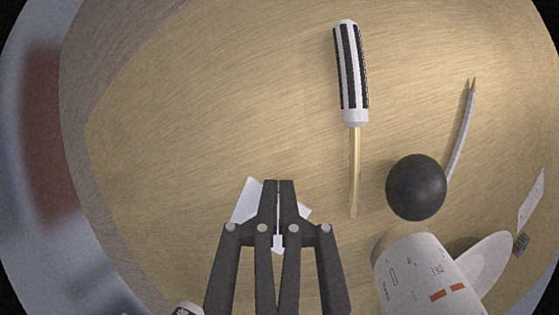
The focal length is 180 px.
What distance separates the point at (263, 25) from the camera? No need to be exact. 10 centimetres
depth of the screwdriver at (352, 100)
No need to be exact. 9 centimetres
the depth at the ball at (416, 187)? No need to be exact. 7 centimetres
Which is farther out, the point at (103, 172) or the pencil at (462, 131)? the point at (103, 172)
